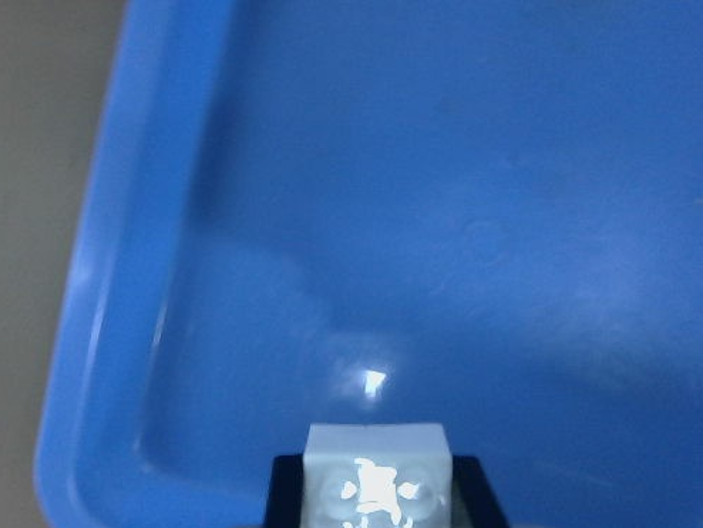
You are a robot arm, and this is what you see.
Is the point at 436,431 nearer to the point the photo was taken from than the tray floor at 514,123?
yes
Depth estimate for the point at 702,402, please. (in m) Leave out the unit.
0.220
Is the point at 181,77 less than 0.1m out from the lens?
no
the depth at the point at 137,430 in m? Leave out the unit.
0.222
